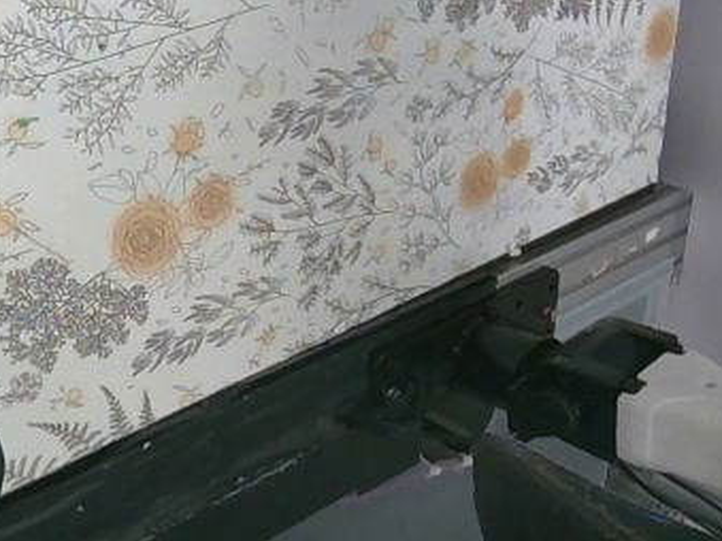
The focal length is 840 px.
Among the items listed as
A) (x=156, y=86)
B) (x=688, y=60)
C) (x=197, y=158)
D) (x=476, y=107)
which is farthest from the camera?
(x=688, y=60)

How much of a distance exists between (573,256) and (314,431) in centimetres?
28.2

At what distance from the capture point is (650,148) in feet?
2.437

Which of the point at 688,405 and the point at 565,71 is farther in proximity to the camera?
the point at 565,71

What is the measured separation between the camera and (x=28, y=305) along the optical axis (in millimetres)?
388

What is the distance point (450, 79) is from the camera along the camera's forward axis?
55.1 cm

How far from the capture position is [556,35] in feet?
2.006

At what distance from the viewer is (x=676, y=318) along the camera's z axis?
2.828ft

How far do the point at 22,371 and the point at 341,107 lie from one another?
9.16 inches

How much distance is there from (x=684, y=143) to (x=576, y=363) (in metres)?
0.336

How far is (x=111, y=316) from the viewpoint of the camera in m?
0.423

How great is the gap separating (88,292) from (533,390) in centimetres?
29.5

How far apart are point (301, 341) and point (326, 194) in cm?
9.3

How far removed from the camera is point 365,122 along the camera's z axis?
510mm

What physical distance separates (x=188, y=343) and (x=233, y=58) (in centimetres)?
15.5

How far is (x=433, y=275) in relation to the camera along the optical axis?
23.47 inches

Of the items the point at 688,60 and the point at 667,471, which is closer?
the point at 667,471

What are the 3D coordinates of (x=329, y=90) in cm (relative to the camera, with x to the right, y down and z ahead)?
(-1.9, -10.0, 48.3)

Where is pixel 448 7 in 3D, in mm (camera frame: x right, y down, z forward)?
(50, -157, 530)

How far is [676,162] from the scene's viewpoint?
2.646ft

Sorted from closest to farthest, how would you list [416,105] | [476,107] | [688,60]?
[416,105], [476,107], [688,60]

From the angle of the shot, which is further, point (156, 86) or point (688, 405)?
point (688, 405)

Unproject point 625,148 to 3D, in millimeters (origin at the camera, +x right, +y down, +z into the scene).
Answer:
(208, -96, 716)
